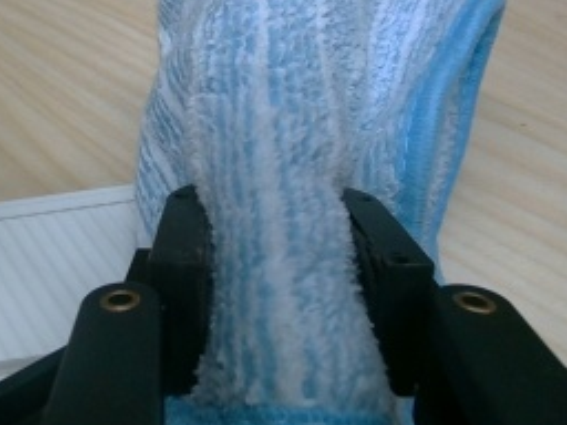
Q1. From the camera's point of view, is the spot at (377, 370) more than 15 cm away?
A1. No

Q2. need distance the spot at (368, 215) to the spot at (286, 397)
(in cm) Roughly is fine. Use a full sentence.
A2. The straight-line distance between the spot at (368, 215) and the spot at (286, 397) is 3 cm.

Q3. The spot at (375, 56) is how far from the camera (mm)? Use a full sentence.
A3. The z-distance from the camera to the spot at (375, 56) is 101 mm.

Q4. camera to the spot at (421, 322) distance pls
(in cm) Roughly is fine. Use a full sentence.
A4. The estimated depth of the spot at (421, 322) from the camera is 7 cm.

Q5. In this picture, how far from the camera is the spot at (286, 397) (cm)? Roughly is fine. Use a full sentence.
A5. The camera is separated from the spot at (286, 397) by 7 cm.

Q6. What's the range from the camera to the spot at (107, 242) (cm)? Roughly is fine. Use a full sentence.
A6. Looking through the camera, the spot at (107, 242) is about 13 cm away.

